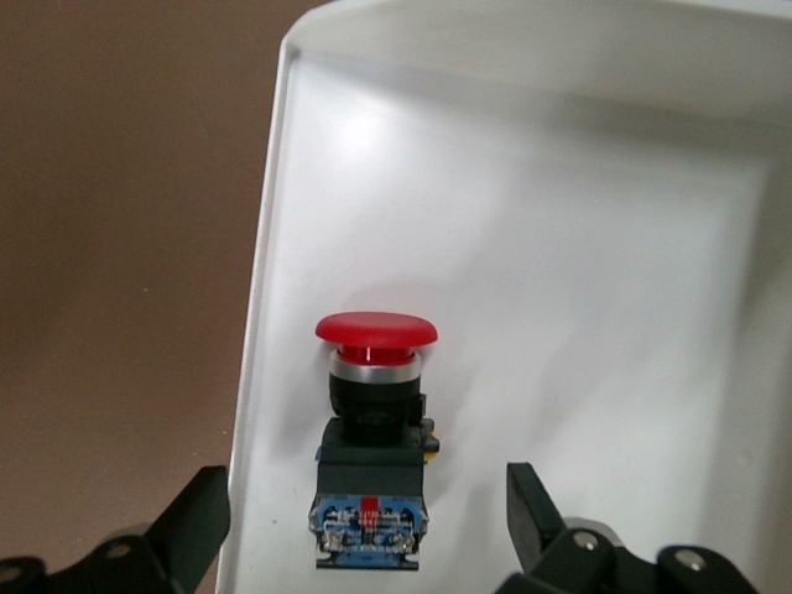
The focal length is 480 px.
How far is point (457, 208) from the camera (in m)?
0.169
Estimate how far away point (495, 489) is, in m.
0.177
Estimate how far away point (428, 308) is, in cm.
17.1
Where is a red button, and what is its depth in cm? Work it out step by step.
Position in the image: (369, 337)
Edge pixels: (323, 338), (436, 338)
Size in pixels = 436 - 323 = 113 px
True size: about 3.4 cm
Distance from the camera = focal length * true size / size in pixels = 480 * 3.4 / 113 = 14.4 cm
